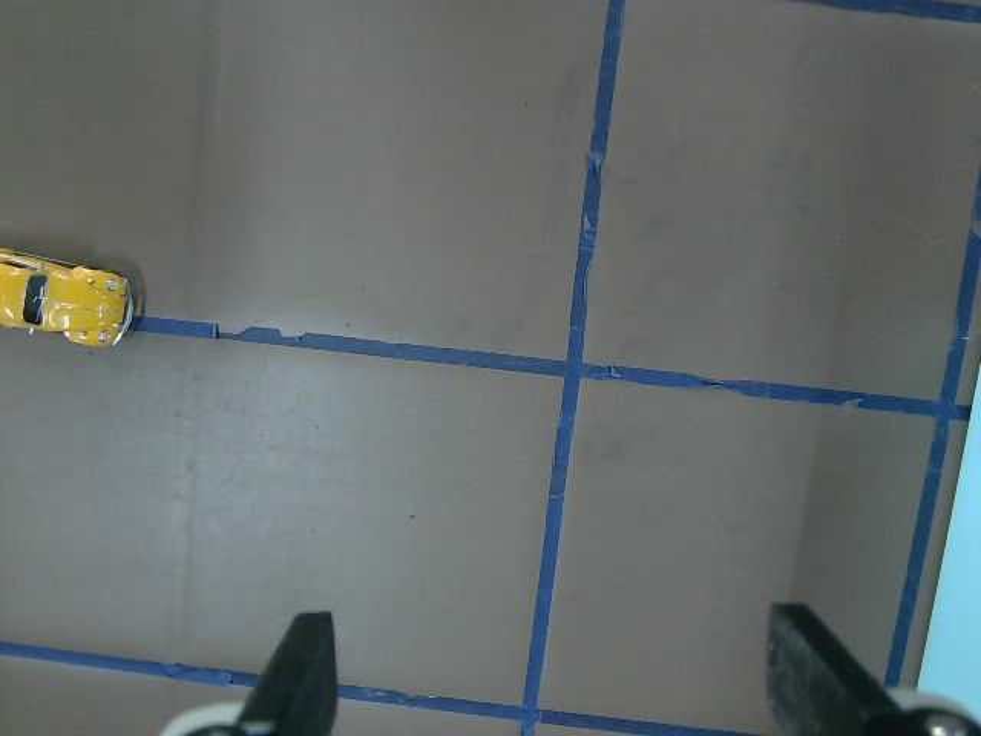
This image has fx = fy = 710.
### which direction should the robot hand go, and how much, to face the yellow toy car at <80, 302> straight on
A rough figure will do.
Left by 10 inches and up by 3 inches.

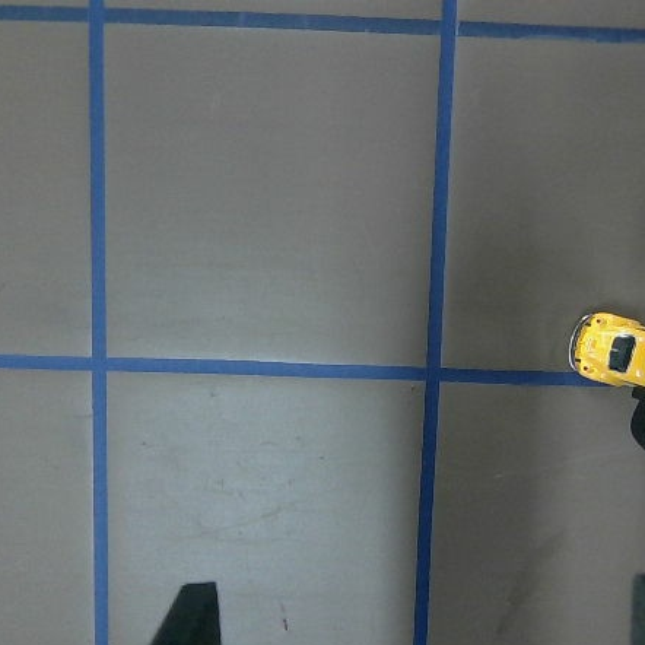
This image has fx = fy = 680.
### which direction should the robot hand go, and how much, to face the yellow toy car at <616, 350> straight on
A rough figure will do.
Right by 6 inches and up by 1 inch.

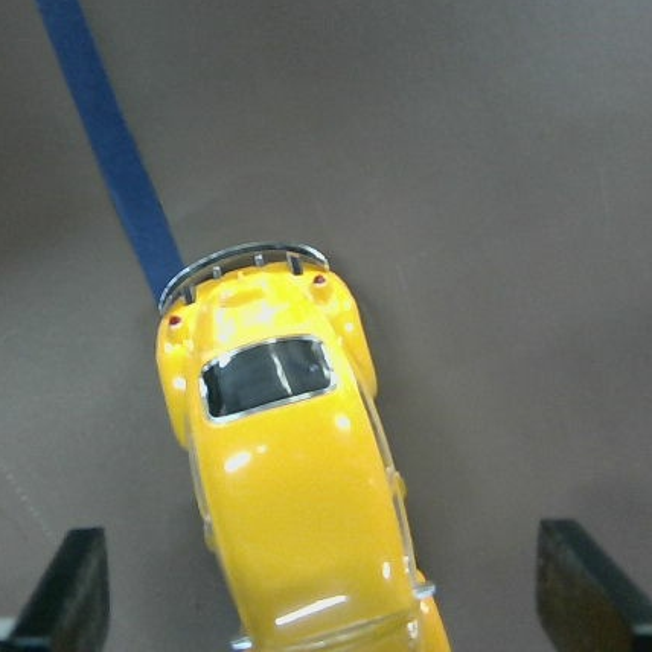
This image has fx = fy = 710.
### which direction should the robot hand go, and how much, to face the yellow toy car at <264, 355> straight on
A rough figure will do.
Left by 0 inches and up by 2 inches.

